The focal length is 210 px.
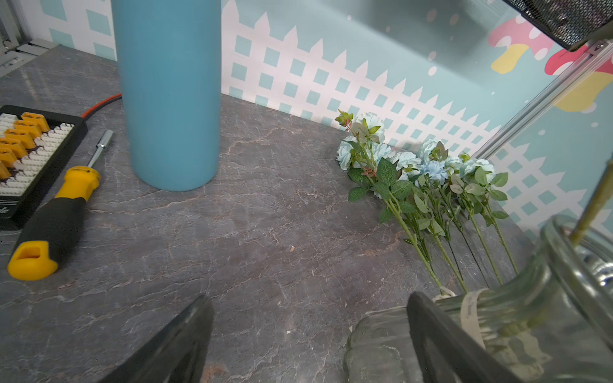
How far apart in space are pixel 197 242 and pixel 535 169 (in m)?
0.916

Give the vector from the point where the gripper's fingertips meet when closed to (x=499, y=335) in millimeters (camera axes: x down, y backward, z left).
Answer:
(28, -25, -107)

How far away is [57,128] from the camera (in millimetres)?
246

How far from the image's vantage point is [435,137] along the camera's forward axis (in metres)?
0.710

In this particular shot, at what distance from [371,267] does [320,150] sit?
0.809 feet

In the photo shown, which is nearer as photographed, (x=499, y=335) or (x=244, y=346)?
(x=499, y=335)

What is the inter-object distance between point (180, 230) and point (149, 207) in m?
0.044

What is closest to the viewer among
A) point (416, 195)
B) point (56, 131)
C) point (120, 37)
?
point (120, 37)

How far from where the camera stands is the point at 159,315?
0.630ft

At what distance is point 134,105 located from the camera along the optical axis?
196mm

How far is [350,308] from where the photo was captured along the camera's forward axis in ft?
0.875

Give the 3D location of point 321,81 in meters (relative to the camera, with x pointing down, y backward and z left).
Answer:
(-0.236, -0.520, -0.030)

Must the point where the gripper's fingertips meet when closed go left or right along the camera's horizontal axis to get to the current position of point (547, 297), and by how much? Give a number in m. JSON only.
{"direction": "right", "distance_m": 0.114}

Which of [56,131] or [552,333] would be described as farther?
[56,131]

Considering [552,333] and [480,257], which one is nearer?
[552,333]

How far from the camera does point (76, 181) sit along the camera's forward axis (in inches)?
8.36

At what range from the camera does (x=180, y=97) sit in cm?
19.5

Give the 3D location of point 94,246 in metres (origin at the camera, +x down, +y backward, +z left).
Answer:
(0.055, -0.205, 0.206)

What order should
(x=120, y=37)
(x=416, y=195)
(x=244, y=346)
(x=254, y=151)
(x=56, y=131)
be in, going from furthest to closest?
(x=416, y=195) > (x=254, y=151) > (x=56, y=131) > (x=244, y=346) > (x=120, y=37)

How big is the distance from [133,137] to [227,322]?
0.200m

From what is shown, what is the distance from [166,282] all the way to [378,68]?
1.855ft

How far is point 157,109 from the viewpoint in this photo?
7.69 inches

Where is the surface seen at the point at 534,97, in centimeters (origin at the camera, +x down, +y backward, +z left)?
(-25.6, -66.5, -70.0)

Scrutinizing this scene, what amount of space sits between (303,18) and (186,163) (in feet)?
1.197

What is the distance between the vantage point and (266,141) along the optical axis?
1.358 ft

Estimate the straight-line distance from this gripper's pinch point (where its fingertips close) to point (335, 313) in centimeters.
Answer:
18.7

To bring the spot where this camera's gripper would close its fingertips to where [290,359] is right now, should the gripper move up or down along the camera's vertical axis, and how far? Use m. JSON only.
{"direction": "down", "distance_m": 0.109}
